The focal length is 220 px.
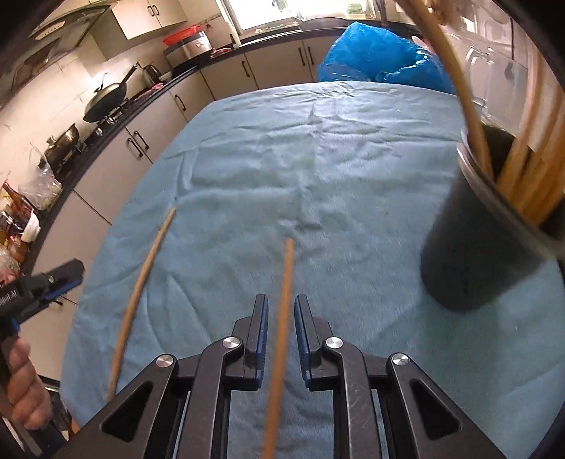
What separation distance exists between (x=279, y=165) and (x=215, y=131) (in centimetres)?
18.3

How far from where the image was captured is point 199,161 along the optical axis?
0.286 m

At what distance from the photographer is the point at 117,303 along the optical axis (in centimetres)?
19.1

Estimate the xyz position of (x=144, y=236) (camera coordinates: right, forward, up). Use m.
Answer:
(-0.165, 0.233, 0.009)

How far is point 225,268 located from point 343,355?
0.130m

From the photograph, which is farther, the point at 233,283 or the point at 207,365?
the point at 233,283

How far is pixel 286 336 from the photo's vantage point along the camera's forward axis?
5.38 inches

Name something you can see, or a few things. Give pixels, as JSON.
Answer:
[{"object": "dark grey holder", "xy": [473, 239]}]

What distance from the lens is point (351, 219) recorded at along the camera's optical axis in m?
0.171

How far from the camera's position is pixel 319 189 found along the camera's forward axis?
0.196 m

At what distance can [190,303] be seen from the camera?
0.556ft

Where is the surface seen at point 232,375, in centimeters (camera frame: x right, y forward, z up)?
(-1.6, 6.3, -4.5)

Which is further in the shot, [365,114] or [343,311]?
[365,114]

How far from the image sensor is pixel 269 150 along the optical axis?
251mm

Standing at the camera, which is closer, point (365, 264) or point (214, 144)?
point (365, 264)

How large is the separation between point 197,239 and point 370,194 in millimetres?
170

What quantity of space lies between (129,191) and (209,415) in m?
1.090

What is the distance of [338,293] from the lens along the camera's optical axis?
143 millimetres
